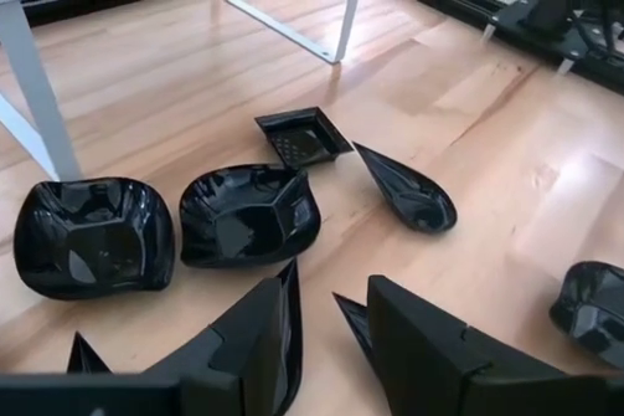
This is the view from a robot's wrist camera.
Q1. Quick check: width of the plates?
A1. ~0.090 m

